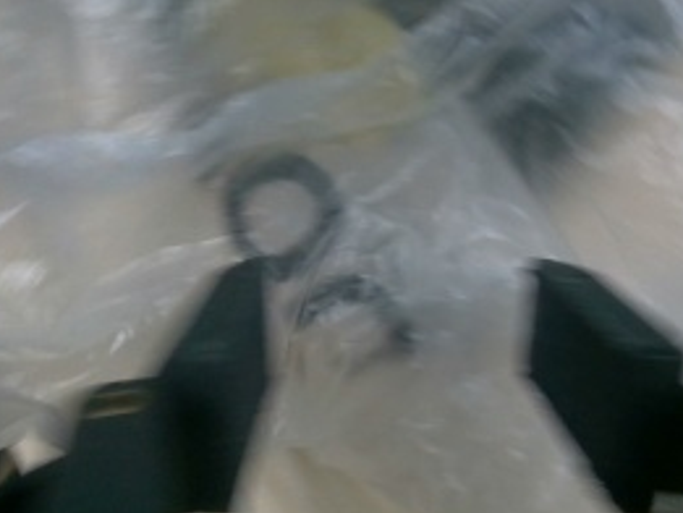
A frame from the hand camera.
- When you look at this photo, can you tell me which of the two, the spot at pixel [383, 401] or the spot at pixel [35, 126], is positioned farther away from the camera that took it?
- the spot at pixel [35, 126]
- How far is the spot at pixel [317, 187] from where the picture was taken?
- roughly 18.2 centimeters
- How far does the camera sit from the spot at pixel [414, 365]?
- roughly 16.8 centimeters
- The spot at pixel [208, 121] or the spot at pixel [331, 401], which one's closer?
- the spot at pixel [331, 401]
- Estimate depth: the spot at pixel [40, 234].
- roughly 18.4 centimeters
